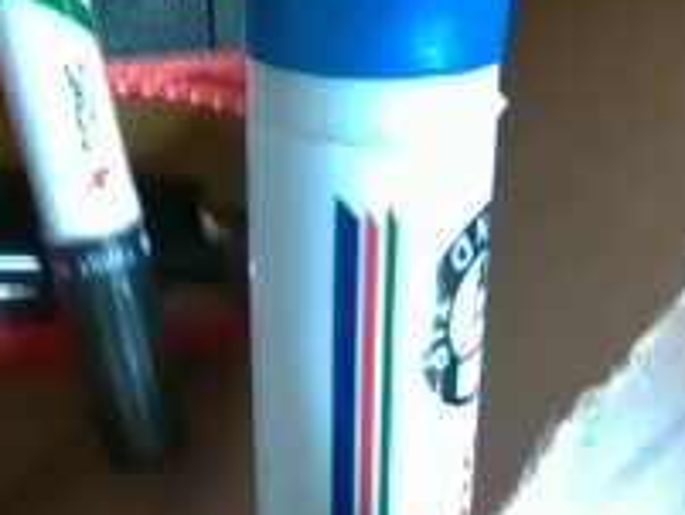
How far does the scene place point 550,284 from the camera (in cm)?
16.4

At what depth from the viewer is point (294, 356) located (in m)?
0.066

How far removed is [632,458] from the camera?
294mm

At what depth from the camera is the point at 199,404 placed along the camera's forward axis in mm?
205

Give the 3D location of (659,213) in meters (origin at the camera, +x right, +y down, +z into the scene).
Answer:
(0.045, -0.006, 0.158)

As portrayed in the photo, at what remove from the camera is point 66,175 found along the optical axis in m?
0.162

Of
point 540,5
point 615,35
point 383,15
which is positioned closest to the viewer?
point 383,15

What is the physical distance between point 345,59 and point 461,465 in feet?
0.086

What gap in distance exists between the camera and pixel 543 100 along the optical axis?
0.641 feet

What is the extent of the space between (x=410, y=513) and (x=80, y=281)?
0.365ft

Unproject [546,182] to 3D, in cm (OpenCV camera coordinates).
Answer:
(3.3, -1.2, 18.0)

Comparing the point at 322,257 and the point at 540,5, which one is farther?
the point at 540,5

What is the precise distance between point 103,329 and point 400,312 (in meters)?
0.117

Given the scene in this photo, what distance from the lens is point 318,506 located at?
0.068 metres

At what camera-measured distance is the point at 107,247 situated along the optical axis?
6.61 inches

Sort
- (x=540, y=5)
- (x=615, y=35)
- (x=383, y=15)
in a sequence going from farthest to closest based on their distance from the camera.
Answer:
(x=540, y=5) > (x=615, y=35) > (x=383, y=15)

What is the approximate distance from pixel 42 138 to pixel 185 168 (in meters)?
0.051

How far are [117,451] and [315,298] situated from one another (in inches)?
5.12

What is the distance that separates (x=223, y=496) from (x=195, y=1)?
0.263ft

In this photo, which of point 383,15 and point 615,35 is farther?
point 615,35

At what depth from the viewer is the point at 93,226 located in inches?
6.52

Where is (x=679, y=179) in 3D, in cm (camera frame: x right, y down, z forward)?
(4.8, -1.1, 16.0)
